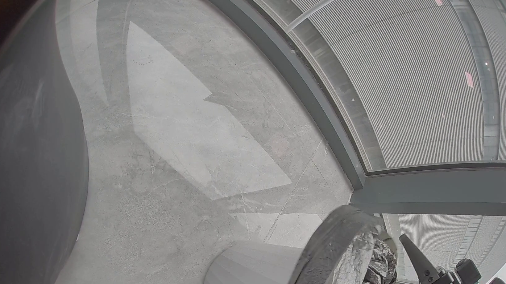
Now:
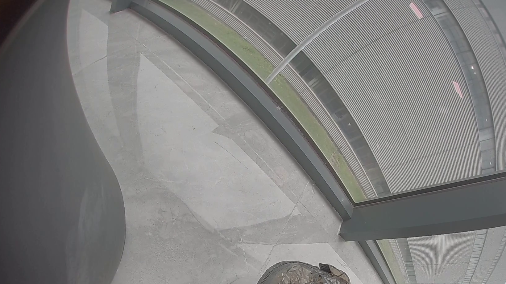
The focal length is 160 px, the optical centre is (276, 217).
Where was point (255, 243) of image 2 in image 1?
[259, 204]
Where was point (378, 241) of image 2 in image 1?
[384, 216]
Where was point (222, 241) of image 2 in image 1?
[217, 199]
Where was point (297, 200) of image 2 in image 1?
[309, 159]
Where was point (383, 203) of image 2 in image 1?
[399, 174]
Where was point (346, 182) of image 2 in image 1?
[361, 147]
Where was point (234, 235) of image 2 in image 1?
[233, 191]
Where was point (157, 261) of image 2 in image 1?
[129, 224]
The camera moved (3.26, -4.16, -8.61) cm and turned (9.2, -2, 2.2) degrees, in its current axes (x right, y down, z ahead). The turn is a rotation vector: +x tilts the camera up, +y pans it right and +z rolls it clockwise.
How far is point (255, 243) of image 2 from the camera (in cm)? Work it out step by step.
In image 1: (259, 204)
Lens distortion: small
Without the rotation = (259, 204) rotated by (-9.2, 2, -2.2) degrees = (265, 230)
Shift in y = 230 - 243 = -13 px
Pixels from centre = 230 - 217 = 13 px
Depth = (focal length × move down - pixels from centre × move ahead) / shift = (160 × (-4.16) - 13 × (-8.61)) / (-13) = (-665.6 - (-111.93)) / (-13) = -553.67 / (-13) = 42.6 cm
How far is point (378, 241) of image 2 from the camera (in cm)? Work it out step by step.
In image 1: (384, 216)
Lens distortion: too large to triangulate
Estimated depth ≈ 82.8 cm
